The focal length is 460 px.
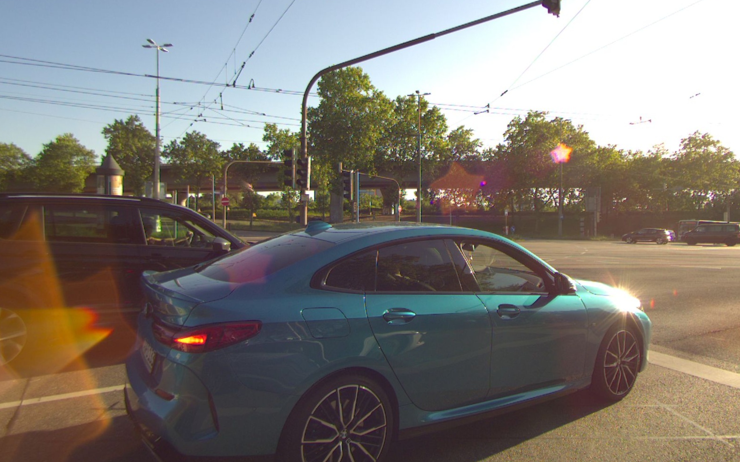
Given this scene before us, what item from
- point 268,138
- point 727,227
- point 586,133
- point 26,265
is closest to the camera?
point 26,265

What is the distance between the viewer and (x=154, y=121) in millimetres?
35714

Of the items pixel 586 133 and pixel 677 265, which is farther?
pixel 586 133

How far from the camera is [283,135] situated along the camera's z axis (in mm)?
52649

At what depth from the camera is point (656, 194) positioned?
7037cm

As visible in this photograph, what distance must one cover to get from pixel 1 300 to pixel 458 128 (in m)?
79.3

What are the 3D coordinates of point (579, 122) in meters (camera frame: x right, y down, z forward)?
(35.77, -17.79, 78.16)

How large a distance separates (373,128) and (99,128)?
4429 centimetres

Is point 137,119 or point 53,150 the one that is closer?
point 137,119

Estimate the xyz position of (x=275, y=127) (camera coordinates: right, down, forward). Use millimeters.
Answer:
(-10921, -11506, 53363)

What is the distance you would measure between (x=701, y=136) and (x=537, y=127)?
35.0 metres

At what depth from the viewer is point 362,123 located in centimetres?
4828

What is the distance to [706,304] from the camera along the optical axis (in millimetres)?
8317

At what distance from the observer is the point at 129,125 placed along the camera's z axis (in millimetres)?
69377

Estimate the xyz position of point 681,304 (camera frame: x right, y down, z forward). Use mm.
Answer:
(5592, 1267, 8233)

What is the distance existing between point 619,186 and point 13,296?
236 ft

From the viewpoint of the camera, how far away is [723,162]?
77054 mm

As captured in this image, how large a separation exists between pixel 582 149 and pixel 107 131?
69.2m

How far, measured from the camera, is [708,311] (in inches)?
301

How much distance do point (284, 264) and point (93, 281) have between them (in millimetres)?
3206

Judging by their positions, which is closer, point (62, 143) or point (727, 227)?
point (727, 227)

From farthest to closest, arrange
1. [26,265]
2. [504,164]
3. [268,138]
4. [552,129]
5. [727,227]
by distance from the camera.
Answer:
[504,164], [552,129], [268,138], [727,227], [26,265]

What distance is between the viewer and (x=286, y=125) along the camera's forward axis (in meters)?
55.5
